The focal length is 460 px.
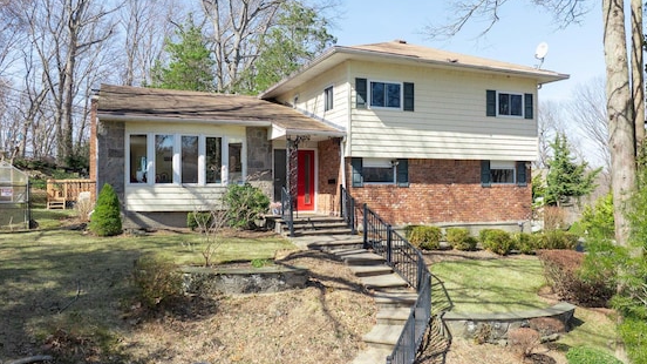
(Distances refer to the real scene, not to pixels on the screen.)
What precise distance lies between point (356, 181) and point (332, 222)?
1469 millimetres

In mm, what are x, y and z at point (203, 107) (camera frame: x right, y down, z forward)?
(-3930, -2437, 15059)

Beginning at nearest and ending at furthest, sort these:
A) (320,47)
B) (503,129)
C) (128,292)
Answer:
1. (128,292)
2. (503,129)
3. (320,47)

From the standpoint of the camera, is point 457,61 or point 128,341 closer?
point 128,341

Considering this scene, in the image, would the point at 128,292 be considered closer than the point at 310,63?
Yes

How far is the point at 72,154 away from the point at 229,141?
22.8 m

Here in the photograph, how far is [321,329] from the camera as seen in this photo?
7.03 metres

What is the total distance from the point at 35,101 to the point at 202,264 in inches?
1429

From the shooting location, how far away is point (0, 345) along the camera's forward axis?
569cm

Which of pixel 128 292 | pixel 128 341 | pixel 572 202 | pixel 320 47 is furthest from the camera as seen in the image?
pixel 320 47

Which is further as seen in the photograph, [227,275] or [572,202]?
[572,202]

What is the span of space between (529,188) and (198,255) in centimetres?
1184

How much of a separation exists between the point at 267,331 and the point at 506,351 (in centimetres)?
386

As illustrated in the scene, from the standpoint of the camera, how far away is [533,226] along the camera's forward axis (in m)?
17.3

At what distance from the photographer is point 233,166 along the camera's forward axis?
45.8 ft

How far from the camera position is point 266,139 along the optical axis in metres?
14.2

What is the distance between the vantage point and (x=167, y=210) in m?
13.1

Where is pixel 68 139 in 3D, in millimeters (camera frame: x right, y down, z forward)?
(-17495, -2934, 31730)

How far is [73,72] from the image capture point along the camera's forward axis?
3414cm

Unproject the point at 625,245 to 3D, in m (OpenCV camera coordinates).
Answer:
(4.60, 0.97, 6.85)

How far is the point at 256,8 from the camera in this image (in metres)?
29.3

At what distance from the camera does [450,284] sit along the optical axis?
957cm

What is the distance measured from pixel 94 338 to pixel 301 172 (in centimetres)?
995
